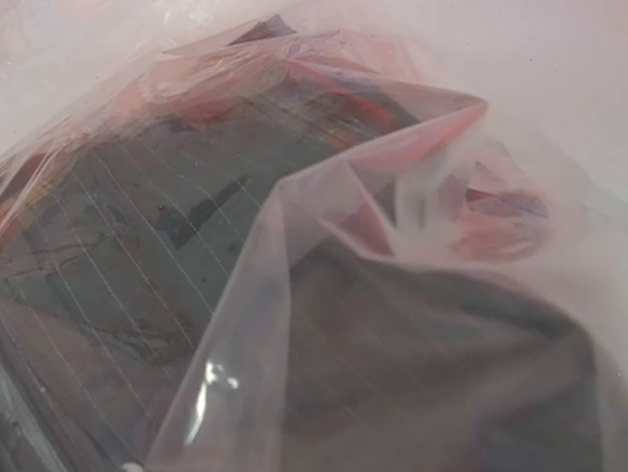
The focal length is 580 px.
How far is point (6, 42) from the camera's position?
0.42 metres

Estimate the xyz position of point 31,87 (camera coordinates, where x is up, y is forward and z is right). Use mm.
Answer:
(109, 403, -218)

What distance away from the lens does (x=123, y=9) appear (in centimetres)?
44.6

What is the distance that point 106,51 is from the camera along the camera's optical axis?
423 millimetres

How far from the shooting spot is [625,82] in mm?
436

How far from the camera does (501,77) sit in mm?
431

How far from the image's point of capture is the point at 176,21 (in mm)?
441

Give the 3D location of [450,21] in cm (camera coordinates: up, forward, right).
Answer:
(14.7, 45.4, 9.2)

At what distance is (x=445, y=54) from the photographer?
439 millimetres

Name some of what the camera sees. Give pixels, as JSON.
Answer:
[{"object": "shirt", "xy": [94, 250]}, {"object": "vacuum bag", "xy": [291, 230]}]

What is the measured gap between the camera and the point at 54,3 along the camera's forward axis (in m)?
0.44
